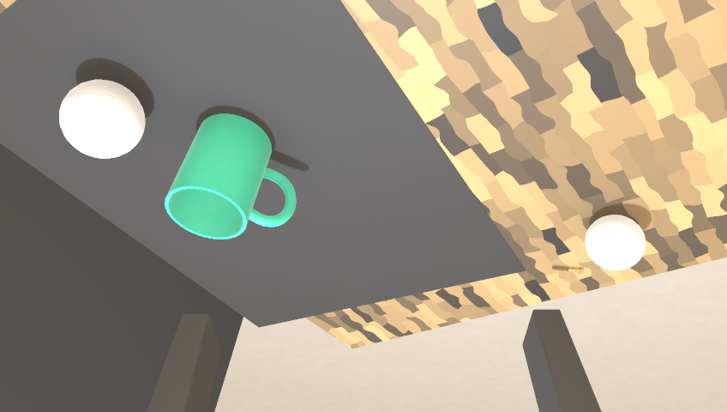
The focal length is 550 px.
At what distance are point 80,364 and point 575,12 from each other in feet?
2.683

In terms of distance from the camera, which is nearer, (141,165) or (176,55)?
(176,55)

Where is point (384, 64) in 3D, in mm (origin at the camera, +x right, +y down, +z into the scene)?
(17, -111, 433)

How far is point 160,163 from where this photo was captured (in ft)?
1.833

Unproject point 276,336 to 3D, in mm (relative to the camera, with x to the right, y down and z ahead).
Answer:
(-394, 588, 2492)

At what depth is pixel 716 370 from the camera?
7.214 feet

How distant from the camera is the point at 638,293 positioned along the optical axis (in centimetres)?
187.2

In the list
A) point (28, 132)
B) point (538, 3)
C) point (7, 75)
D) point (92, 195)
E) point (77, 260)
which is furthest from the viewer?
point (77, 260)

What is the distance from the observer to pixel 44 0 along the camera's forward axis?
429 millimetres

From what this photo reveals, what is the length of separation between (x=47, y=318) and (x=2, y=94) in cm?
42.5

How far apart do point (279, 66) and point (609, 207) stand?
33.1 centimetres

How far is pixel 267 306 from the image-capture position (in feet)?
2.496

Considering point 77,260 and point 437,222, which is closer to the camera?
point 437,222

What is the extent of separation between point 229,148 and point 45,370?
54.8 cm

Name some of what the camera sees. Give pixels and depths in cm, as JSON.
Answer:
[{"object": "bolt", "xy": [572, 269], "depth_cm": 59.7}, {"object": "mug", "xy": [229, 173], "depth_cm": 45.4}, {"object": "ball", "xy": [102, 118], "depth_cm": 44.2}]

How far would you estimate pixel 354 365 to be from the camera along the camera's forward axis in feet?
8.597

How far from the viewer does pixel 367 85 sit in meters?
0.450

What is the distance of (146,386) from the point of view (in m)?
0.897
